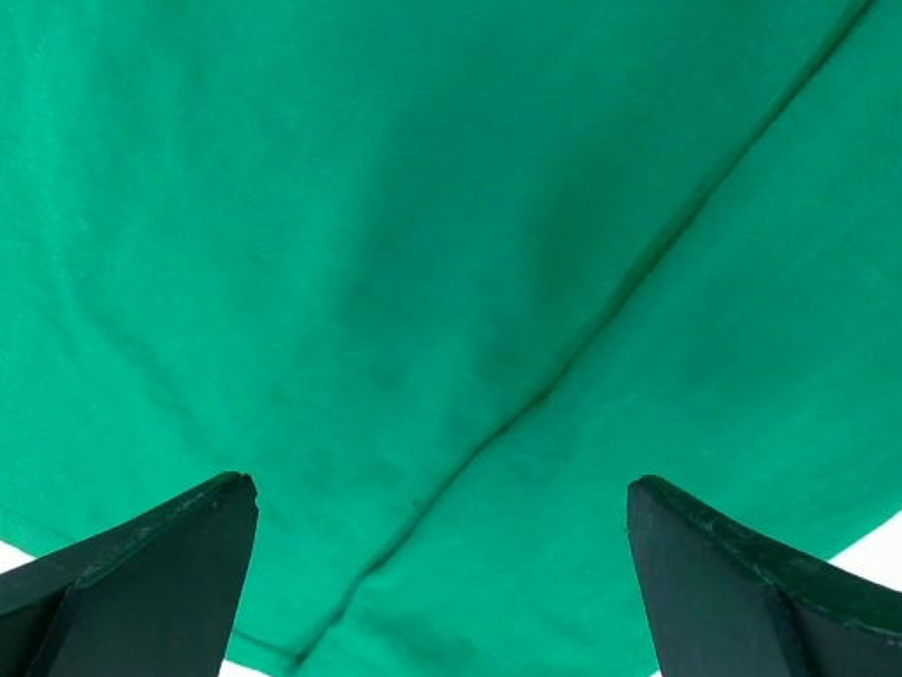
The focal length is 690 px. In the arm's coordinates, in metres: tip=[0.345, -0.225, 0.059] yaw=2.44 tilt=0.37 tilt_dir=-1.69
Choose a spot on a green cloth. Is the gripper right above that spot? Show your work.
Green cloth: pixel (445, 254)
Going straight down, the gripper lands at: (470, 388)
Error right in the picture: about -0.006 m
Error up in the picture: about 0.037 m
Picture right, in the arm's axes = (cos(yaw), sin(yaw)) = (cos(2.44), sin(2.44)) = (-0.764, 0.645)
Picture up, in the arm's axes = (-sin(yaw), cos(yaw)) = (-0.645, -0.764)
Move = error right * picture right + error up * picture up = -0.006 * (-0.764, 0.645) + 0.037 * (-0.645, -0.764) = (-0.019, -0.032) m
Target = tip + move = (0.345, -0.225) + (-0.019, -0.032) = (0.326, -0.257) m
Distance to move = sqrt((-0.019)^2 + (-0.032)^2) = 0.037 m
Lined up (within 0.02 m)? 0.037 >= 0.02, so no
